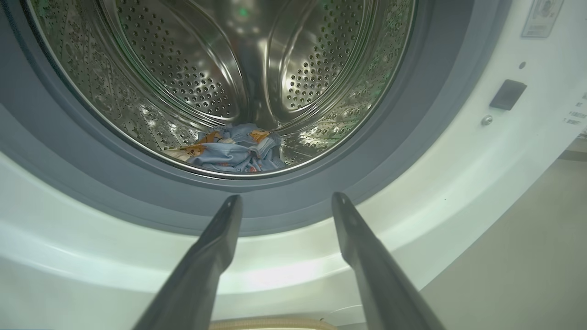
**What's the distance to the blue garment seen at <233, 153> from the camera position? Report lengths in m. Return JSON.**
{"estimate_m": 0.321}

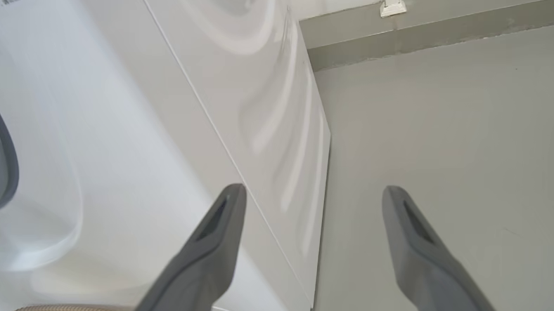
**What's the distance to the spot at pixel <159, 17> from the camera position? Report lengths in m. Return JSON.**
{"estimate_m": 0.196}

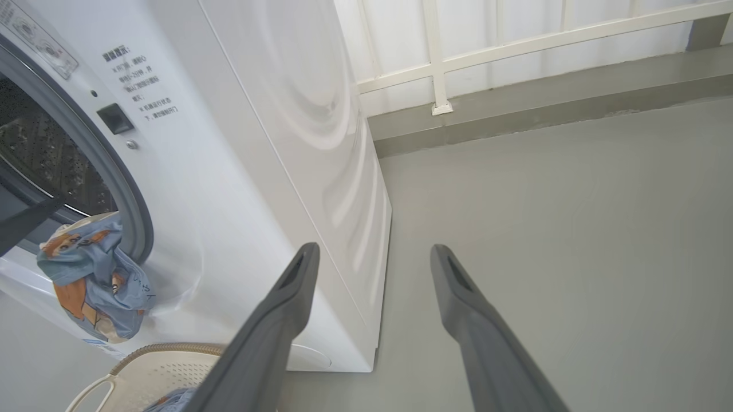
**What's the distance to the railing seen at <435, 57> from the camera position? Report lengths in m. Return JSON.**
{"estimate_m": 0.689}

